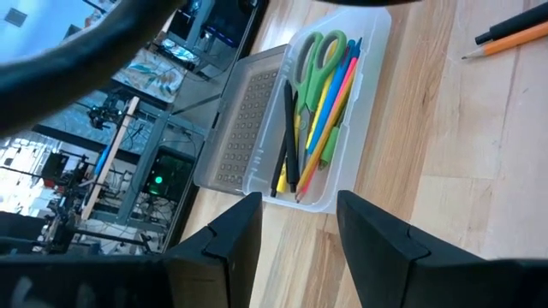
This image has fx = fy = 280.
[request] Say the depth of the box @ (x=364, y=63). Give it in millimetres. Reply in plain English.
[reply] It's about 235 mm away.
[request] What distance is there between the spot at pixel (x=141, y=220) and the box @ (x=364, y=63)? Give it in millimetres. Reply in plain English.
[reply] It comes to 3214 mm.
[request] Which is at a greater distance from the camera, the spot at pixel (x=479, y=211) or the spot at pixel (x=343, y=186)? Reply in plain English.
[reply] The spot at pixel (x=343, y=186) lies farther out.
